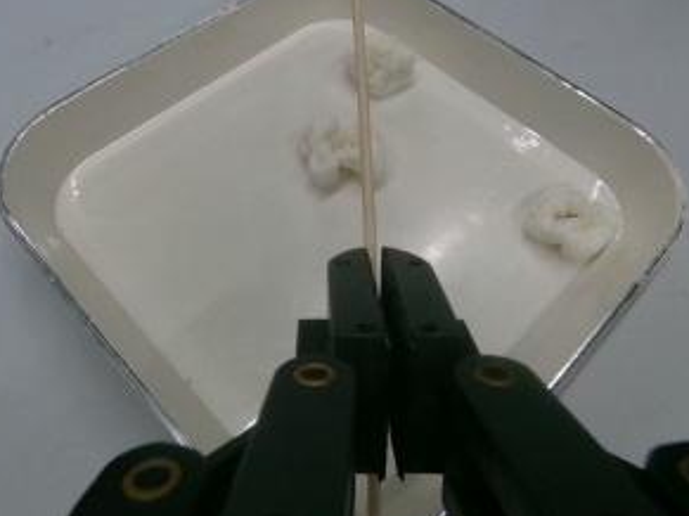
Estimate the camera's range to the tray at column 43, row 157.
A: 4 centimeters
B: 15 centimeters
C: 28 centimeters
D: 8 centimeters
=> B
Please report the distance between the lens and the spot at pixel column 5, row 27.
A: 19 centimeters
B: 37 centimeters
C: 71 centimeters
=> A
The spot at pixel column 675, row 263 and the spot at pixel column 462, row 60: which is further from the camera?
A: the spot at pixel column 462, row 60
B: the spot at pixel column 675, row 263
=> A
